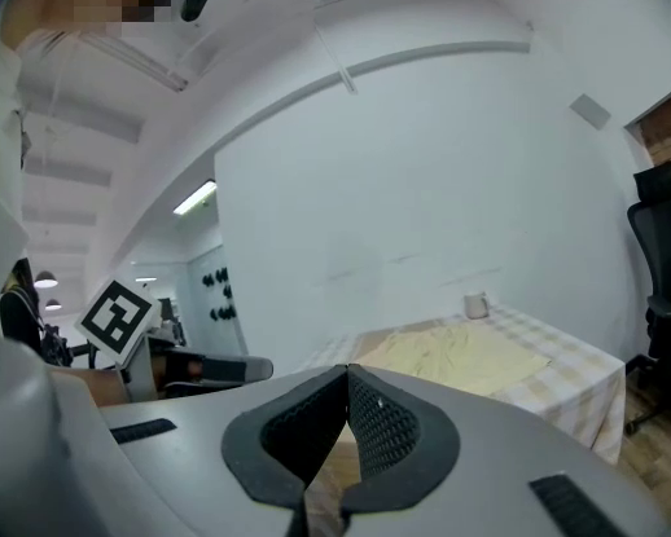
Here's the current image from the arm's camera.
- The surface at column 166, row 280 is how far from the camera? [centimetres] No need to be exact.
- Roughly 360 cm.
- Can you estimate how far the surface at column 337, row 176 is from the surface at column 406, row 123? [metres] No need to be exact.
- Roughly 0.43 m in a straight line.
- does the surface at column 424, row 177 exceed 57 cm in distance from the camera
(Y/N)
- Y
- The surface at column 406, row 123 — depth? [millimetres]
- Depth: 785 mm.
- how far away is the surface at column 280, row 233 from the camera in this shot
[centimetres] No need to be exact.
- 101 cm or so.
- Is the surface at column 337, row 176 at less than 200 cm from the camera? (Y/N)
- Y
